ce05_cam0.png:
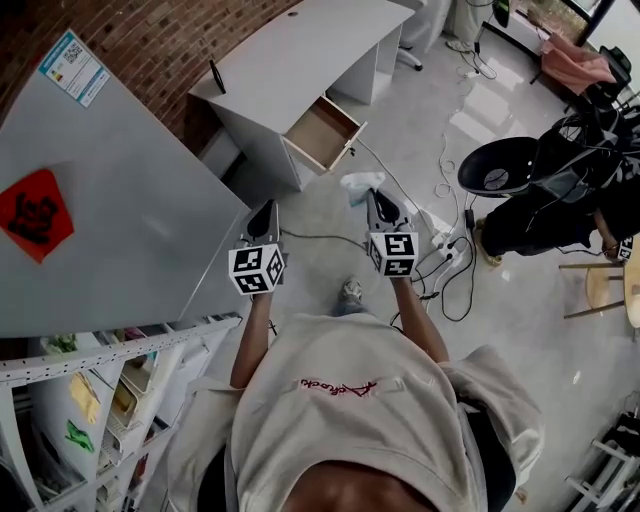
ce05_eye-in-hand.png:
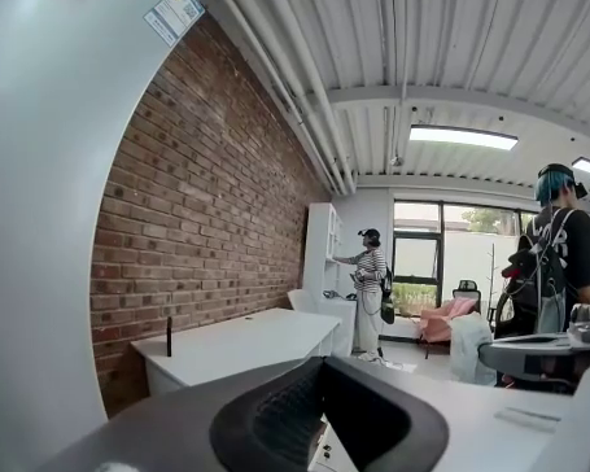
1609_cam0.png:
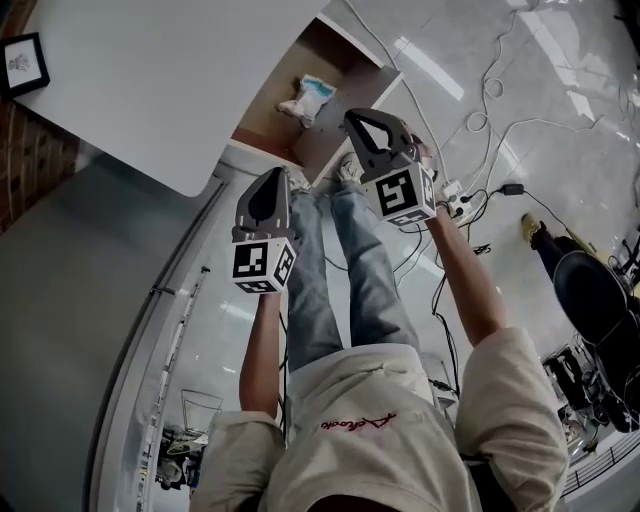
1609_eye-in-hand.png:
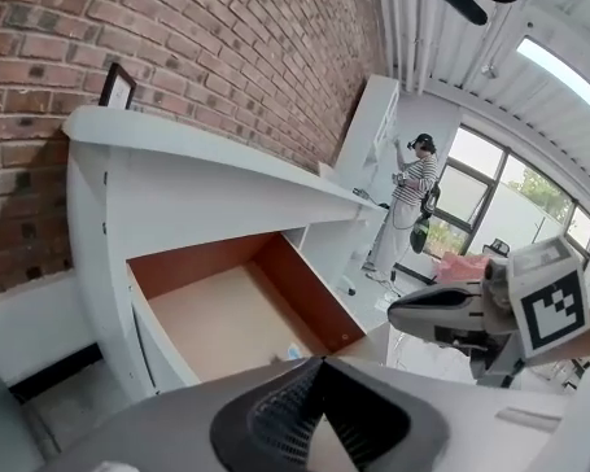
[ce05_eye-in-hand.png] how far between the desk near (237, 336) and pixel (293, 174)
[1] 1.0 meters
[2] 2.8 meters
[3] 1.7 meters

[3]

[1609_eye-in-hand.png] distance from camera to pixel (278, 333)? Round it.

0.3 meters

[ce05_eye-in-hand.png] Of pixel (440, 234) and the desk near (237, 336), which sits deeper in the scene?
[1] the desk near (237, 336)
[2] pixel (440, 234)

[2]

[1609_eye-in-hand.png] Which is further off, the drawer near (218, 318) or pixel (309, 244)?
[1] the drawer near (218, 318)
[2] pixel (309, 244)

[2]

